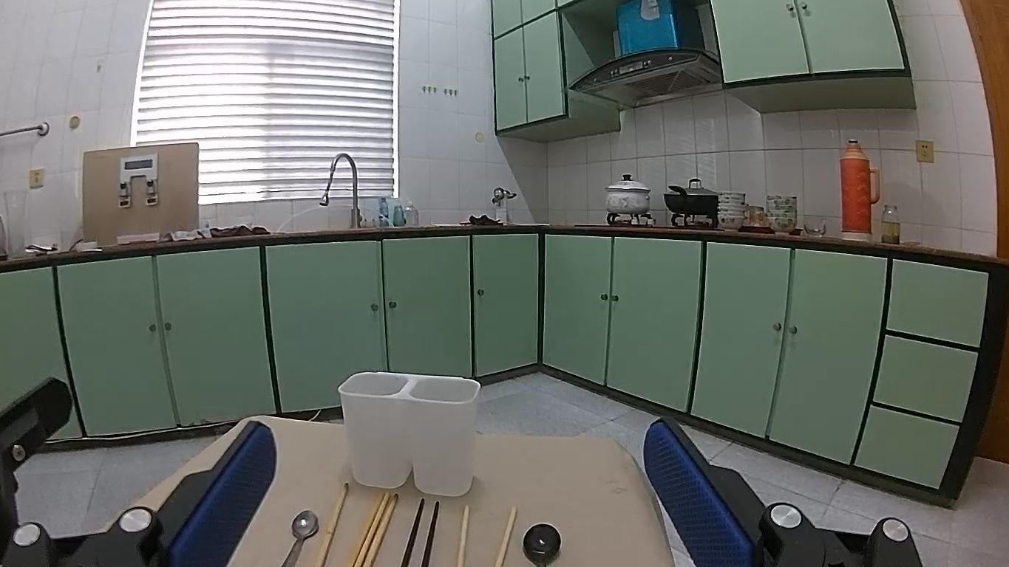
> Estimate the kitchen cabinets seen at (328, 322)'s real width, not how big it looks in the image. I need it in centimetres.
46.1 cm
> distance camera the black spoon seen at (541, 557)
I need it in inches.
13.9 in
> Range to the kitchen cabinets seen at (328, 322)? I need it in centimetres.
176.5 cm
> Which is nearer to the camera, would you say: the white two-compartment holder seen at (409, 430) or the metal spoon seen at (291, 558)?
the metal spoon
